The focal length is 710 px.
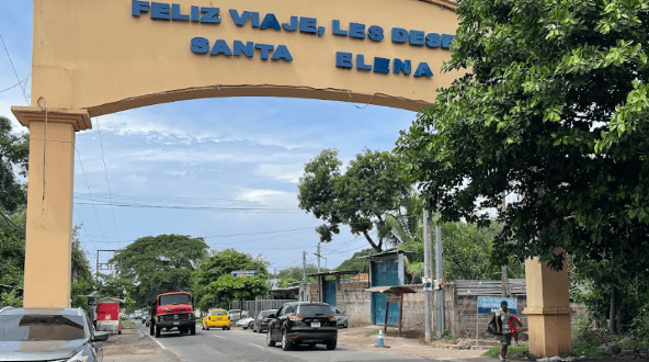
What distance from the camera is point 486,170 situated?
1460 cm

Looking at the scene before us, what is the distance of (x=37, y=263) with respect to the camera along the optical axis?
15.4 m

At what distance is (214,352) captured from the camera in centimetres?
2520

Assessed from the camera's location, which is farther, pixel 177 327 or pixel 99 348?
pixel 177 327

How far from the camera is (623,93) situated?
1287 centimetres

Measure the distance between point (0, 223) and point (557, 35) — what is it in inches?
1295

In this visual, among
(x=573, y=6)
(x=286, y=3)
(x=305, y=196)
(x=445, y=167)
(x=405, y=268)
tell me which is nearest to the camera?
(x=573, y=6)

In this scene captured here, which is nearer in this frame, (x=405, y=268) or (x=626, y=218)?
(x=626, y=218)

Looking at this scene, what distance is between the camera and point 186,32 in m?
16.9

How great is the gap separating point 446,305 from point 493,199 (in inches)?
564

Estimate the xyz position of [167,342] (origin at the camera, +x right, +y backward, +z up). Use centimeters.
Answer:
(-753, -3430, -777)

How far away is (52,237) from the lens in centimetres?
1552

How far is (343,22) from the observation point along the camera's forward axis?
58.6 ft

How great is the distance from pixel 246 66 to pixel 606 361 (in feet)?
38.4

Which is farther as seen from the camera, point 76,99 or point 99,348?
point 76,99

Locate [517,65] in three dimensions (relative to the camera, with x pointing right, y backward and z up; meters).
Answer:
(3.58, -12.97, 2.14)

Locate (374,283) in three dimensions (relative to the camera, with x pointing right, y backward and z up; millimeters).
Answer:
(3326, -46780, -6816)

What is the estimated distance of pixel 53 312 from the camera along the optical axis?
1179cm

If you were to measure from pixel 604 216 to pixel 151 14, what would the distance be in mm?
10946

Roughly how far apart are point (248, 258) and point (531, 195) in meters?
61.3

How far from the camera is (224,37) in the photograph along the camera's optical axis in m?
17.0

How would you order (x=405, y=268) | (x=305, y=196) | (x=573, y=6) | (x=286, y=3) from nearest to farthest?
(x=573, y=6)
(x=286, y=3)
(x=405, y=268)
(x=305, y=196)

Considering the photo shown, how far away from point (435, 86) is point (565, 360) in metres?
8.02
